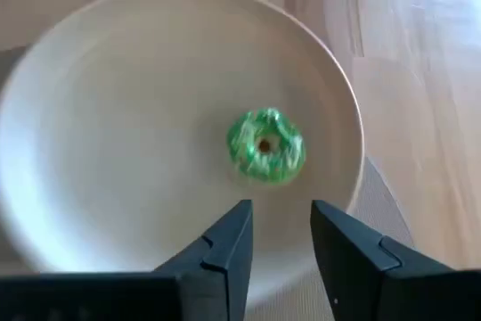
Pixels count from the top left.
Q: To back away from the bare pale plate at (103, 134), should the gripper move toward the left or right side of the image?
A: right
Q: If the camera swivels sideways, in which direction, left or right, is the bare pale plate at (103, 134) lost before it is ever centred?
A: right
